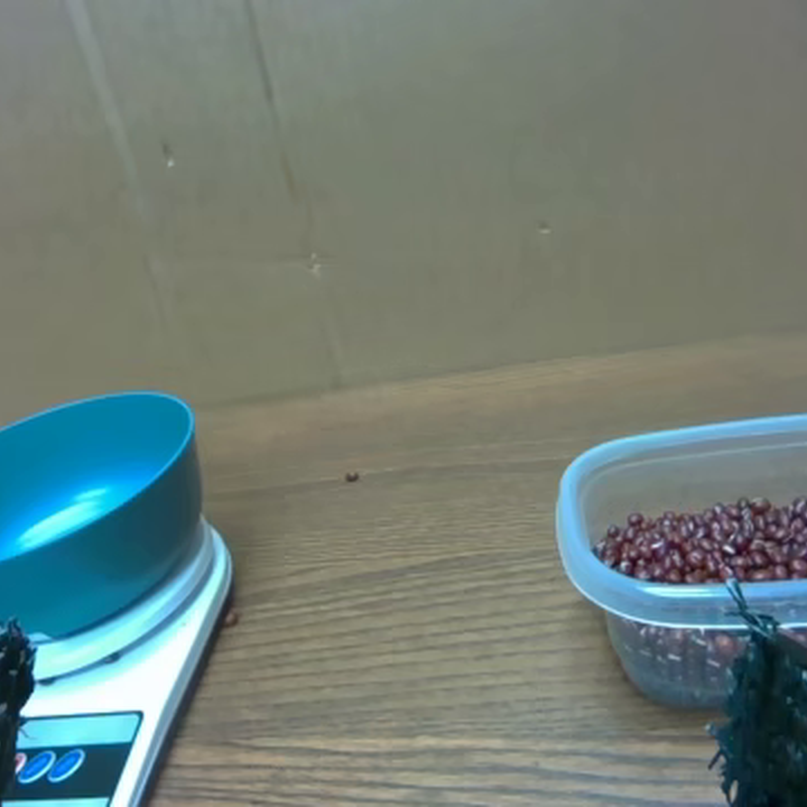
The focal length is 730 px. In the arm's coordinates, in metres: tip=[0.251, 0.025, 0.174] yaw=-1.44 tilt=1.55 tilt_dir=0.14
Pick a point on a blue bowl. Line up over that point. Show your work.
Blue bowl: pixel (66, 557)
Spot straight below the gripper: below the image
Offset right in the image ≈ -0.165 m
Offset up in the image ≈ 0.184 m
Image right, in the arm's axes = (cos(yaw), sin(yaw)) = (cos(-1.44), sin(-1.44)) = (0.130, -0.991)
Image up, in the arm's axes = (-sin(yaw), cos(yaw)) = (0.991, 0.130)
Move = offset right · image right + offset up · image up = -0.165 · (0.130, -0.991) + 0.184 · (0.991, 0.130) = (0.161, 0.187) m
Target = tip + move = (0.251, 0.025) + (0.161, 0.187) = (0.412, 0.212) m
Length of the move = √(0.161² + 0.187²) = 0.247 m
Lined up before moving (within 0.02 m)? 0.247 ≥ 0.02, so no
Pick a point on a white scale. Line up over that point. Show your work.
White scale: pixel (115, 673)
Spot straight below the gripper: below the image
Offset right in the image ≈ -0.169 m
Offset up in the image ≈ 0.183 m
Image right, in the arm's axes = (cos(yaw), sin(yaw)) = (cos(-1.44), sin(-1.44)) = (0.130, -0.991)
Image up, in the arm's axes = (-sin(yaw), cos(yaw)) = (0.991, 0.130)
Move = offset right · image right + offset up · image up = -0.169 · (0.130, -0.991) + 0.183 · (0.991, 0.130) = (0.159, 0.191) m
Target = tip + move = (0.251, 0.025) + (0.159, 0.191) = (0.410, 0.216) m
Length of the move = √(0.159² + 0.191²) = 0.249 m
Lined up before moving (within 0.02 m)? 0.249 ≥ 0.02, so no
